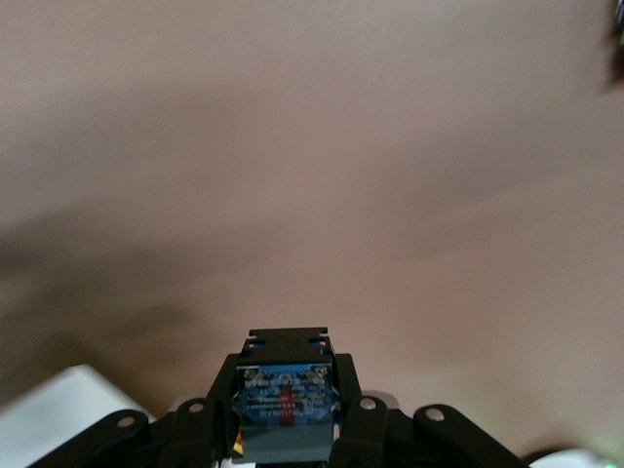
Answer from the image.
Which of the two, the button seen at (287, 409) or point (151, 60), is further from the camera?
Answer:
point (151, 60)
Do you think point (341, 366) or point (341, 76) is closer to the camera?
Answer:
point (341, 366)
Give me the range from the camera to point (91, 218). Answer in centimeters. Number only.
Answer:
30.2
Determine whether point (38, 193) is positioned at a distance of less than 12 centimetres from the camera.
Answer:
Nope
